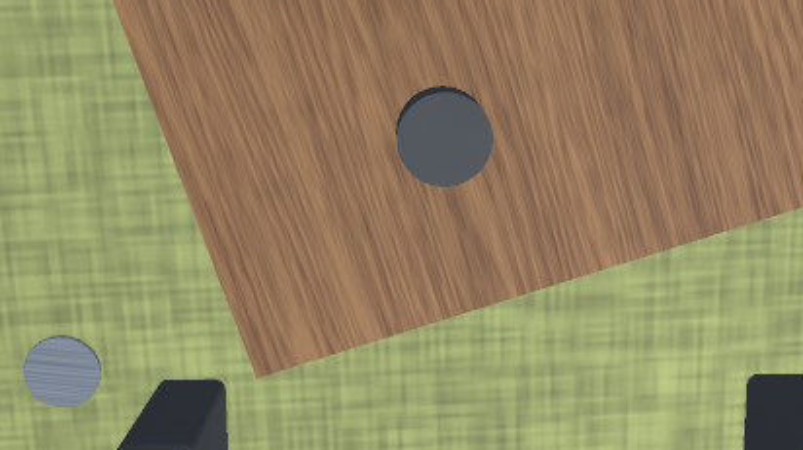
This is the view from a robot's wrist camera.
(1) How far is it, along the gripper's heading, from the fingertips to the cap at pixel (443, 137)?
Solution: 13.3 cm in the pointing direction.
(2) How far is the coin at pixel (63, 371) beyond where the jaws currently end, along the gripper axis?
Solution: 14.3 cm or so.
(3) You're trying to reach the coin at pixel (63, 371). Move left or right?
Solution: The answer is left.
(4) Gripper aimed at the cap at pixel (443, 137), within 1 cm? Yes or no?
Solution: no
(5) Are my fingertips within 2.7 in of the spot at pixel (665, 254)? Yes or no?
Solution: no
